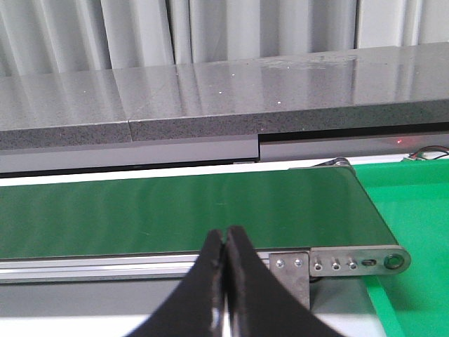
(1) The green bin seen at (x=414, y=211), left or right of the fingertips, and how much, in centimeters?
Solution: right: 23.7cm
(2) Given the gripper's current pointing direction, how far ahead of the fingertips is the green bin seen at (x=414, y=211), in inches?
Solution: 11.1in
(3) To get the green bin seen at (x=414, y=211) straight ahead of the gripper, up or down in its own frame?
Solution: down
